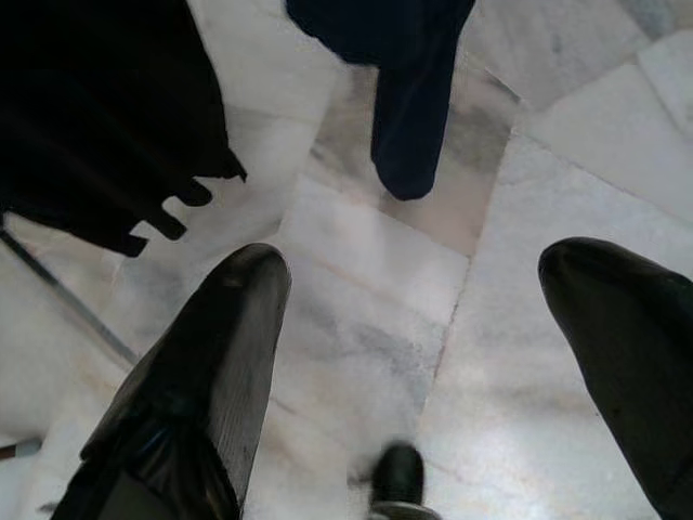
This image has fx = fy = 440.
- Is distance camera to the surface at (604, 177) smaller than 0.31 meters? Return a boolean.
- false
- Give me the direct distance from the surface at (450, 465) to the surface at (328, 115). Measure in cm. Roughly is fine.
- 59 centimeters
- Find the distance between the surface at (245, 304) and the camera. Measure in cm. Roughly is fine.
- 7 centimeters
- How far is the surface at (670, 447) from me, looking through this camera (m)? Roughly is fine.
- 0.07 meters
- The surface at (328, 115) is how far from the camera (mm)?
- 764 millimeters
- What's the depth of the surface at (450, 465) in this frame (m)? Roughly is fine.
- 0.61 meters
